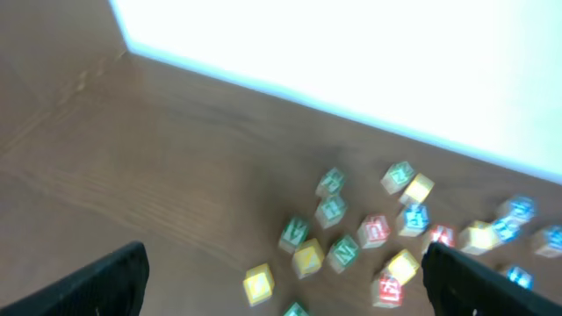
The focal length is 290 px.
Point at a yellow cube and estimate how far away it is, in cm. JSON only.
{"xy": [307, 258], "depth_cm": 38.9}
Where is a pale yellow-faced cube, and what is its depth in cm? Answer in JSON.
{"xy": [418, 190], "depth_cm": 47.0}
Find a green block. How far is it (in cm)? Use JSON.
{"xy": [346, 248], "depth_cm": 40.2}
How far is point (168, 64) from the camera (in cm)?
63.4
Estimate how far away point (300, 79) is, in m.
0.562
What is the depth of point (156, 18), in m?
0.566
